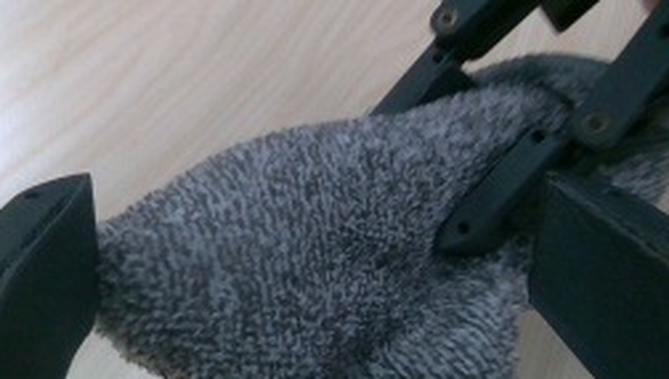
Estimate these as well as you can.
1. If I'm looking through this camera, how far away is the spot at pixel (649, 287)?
75 mm
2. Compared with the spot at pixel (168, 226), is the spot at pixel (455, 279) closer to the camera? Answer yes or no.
no
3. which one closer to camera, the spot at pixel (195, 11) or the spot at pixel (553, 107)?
the spot at pixel (553, 107)
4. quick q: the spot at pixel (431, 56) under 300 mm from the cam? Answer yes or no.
yes
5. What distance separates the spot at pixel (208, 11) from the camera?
324 mm
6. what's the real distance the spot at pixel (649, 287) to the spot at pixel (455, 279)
69 mm
